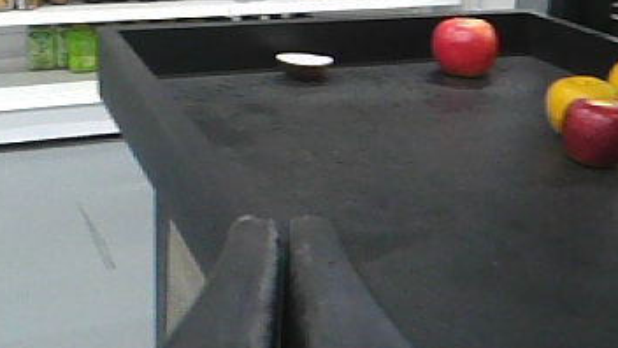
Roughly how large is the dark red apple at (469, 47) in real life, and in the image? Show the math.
Physical size ≈ 9.2 cm
Edges: (432, 47), (497, 47)
Size in the image = 497 − 432 = 65 px
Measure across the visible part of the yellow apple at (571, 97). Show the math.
Physical size ≈ 7.5 cm
Edges: (547, 111), (603, 81)
Size in the image = √((603 − 547)² + (111 − 81)²) = 64 px
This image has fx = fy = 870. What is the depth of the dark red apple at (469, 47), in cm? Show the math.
Depth = focal length × physical size / size in the image = 870 × 9.2 / 65 = 123.1 cm
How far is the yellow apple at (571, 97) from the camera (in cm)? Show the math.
Depth = focal length × physical size / size in the image = 870 × 7.5 / 64 = 102.0 cm
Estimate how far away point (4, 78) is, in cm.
291.9
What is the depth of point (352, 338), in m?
0.085
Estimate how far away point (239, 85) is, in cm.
119.6
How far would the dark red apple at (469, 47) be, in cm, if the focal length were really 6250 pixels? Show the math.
Depth = focal length × physical size / size in the image = 6250 × 9.2 / 65 = 884.6 cm
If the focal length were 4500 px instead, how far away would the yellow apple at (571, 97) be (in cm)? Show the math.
Depth = focal length × physical size / size in the image = 4500 × 7.5 / 64 = 527.3 cm
